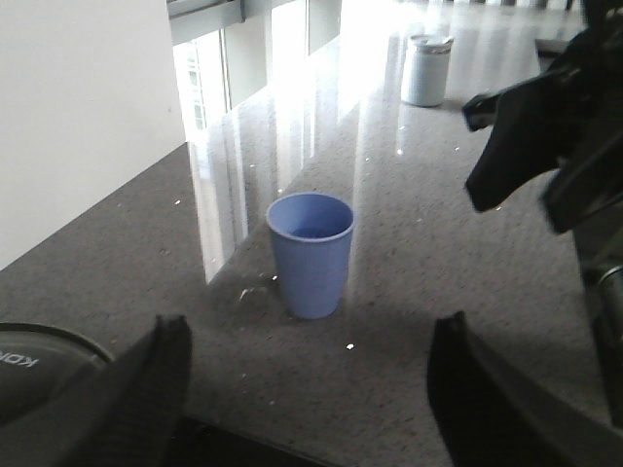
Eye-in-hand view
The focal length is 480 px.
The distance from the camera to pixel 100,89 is 62.5 cm.
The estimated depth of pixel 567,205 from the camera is 24.4 cm.
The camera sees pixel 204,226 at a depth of 62.2 cm.
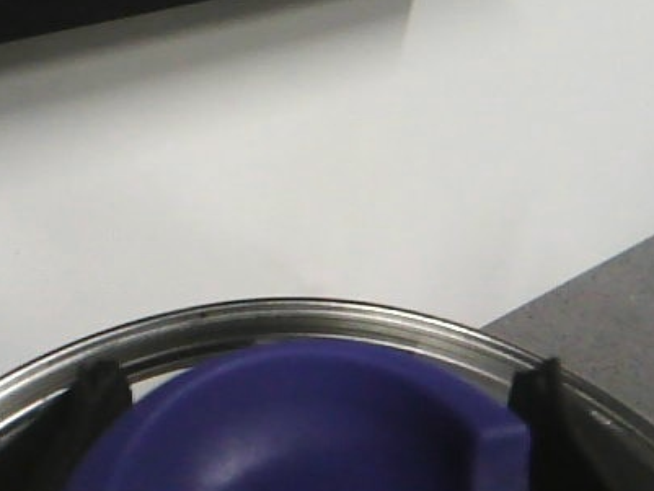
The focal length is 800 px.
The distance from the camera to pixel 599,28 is 60.1 cm.
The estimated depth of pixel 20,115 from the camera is 36.9 cm.
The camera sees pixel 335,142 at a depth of 48.8 cm.
